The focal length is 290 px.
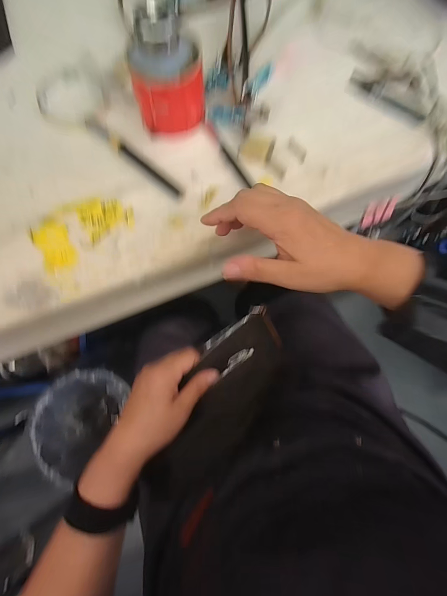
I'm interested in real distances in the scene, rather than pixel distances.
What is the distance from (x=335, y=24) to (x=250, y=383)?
0.477 m

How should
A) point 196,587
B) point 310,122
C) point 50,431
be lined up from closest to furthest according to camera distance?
point 196,587 → point 310,122 → point 50,431

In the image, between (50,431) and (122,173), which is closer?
(122,173)

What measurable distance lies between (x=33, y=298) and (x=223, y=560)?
327 mm

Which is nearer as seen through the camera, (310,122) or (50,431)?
(310,122)

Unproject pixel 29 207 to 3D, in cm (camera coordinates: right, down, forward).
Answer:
(-22.0, -10.2, 32.5)

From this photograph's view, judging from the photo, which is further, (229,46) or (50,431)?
(50,431)

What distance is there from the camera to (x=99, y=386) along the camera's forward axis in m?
0.720

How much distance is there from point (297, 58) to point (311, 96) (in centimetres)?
6.1

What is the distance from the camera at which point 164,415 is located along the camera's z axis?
0.933 ft

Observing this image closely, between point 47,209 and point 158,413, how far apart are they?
255 millimetres

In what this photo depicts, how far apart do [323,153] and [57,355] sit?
94.4 centimetres

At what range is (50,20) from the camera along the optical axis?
15.30 inches

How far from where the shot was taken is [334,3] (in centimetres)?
37.9

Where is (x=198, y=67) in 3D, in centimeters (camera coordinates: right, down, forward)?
(-2.7, -24.8, 30.9)

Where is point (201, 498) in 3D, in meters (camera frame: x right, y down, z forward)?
(-0.024, 0.220, 0.314)

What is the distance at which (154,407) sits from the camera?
28.2 cm

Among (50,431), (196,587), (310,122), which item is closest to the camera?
(196,587)

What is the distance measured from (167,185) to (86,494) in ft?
1.065

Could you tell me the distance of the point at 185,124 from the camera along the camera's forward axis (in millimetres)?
341

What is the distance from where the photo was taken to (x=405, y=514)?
0.933ft

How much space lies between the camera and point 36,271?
0.303 meters

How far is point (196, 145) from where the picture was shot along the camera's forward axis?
1.148 ft
